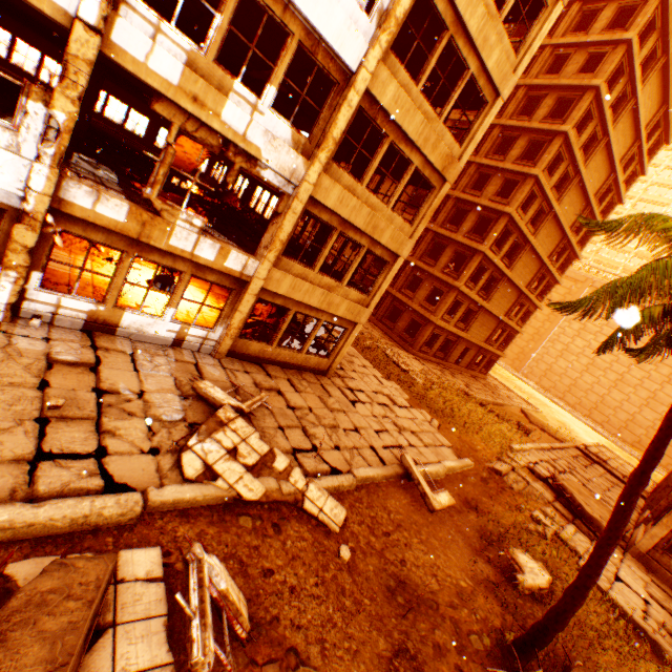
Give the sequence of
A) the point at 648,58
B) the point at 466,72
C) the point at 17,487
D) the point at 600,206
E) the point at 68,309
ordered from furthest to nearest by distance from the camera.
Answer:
the point at 600,206 → the point at 648,58 → the point at 466,72 → the point at 68,309 → the point at 17,487

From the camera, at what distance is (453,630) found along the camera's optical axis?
6051 millimetres

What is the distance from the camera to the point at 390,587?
255 inches

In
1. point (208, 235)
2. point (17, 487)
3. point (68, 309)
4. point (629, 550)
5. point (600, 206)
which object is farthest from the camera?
point (600, 206)

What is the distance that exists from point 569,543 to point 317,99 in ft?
57.2

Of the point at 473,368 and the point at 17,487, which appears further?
the point at 473,368

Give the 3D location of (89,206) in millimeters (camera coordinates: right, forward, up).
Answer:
(-5150, 7027, 2712)

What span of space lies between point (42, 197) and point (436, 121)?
10.5m

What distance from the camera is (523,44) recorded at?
10.8 meters

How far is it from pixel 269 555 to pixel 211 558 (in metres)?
2.01

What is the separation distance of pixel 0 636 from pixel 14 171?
7.19 m

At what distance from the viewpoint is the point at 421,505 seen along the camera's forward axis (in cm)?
966

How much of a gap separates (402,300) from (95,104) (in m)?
22.5

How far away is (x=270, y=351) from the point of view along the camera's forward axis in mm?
11859

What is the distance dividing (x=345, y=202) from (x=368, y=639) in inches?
397

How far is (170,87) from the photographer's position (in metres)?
6.71

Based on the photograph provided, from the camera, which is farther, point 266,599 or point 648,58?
point 648,58

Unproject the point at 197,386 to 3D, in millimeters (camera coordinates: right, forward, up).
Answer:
(-3406, 8289, -1256)

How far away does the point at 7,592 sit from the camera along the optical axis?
3660mm

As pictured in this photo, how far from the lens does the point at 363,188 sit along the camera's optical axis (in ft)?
34.1

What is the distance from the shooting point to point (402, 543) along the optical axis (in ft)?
25.5

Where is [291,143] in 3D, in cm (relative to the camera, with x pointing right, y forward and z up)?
(-114, 859, 492)

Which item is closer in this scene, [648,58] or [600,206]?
[648,58]
